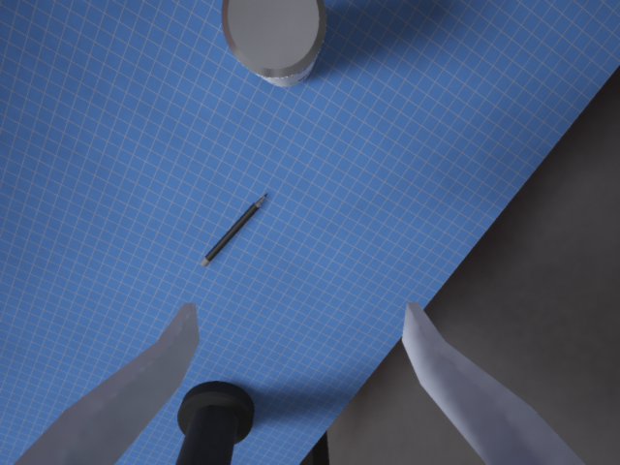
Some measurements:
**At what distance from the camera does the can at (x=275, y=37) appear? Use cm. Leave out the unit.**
17.6

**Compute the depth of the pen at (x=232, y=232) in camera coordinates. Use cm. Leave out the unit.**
34.6

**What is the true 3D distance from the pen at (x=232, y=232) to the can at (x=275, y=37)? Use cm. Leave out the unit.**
20.5

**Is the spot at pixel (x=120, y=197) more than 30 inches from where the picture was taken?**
No

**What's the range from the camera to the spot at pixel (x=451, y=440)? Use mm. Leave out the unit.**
580

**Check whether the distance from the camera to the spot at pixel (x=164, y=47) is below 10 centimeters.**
No

